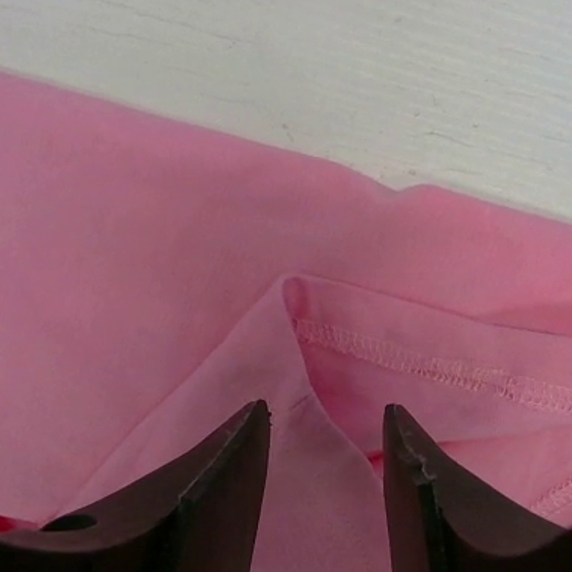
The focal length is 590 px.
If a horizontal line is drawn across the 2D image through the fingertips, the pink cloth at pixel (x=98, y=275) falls above it.
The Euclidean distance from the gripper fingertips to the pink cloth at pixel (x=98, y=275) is 0.088m.
